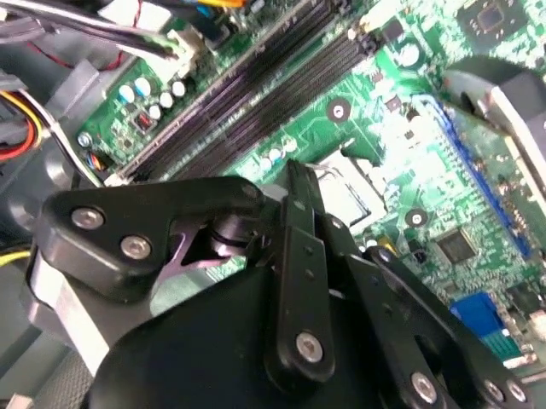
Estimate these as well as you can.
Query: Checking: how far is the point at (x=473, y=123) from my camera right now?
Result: 112 millimeters
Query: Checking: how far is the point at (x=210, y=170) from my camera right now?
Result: 185 millimeters
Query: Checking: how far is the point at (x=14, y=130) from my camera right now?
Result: 160 millimeters
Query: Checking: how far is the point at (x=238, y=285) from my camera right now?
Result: 78 millimeters
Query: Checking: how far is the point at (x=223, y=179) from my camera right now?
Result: 111 millimeters
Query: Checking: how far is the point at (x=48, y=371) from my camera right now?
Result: 216 millimeters
